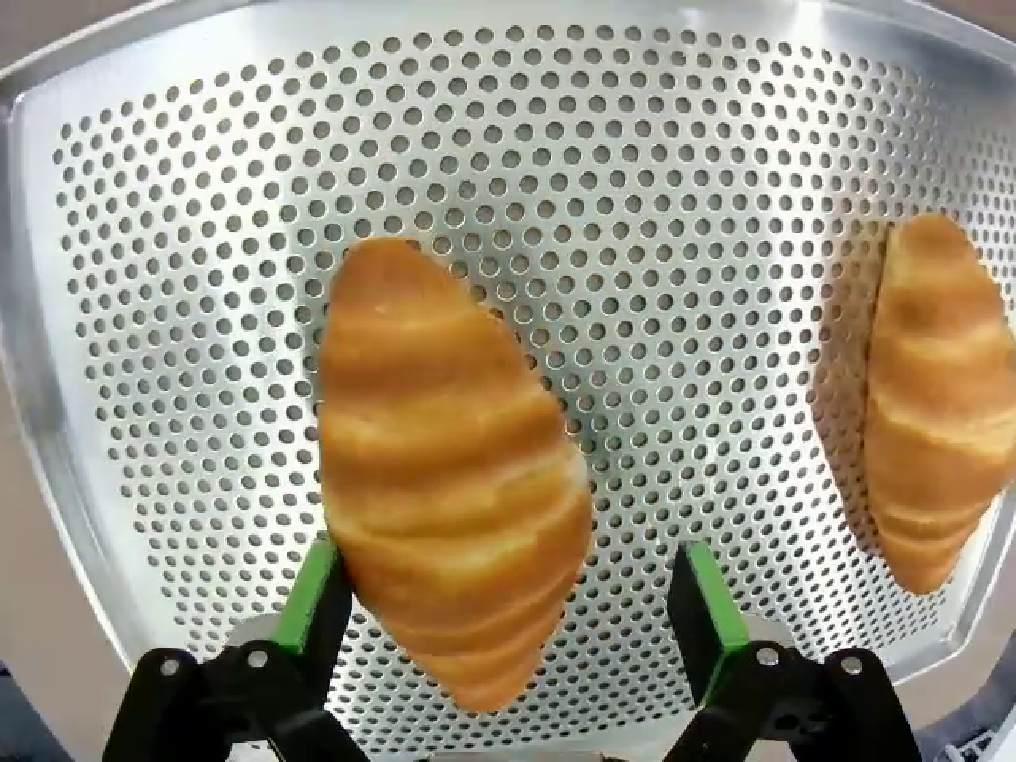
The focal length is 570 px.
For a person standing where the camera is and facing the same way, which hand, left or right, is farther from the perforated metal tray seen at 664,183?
left
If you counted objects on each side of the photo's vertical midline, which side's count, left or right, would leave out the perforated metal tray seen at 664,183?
left
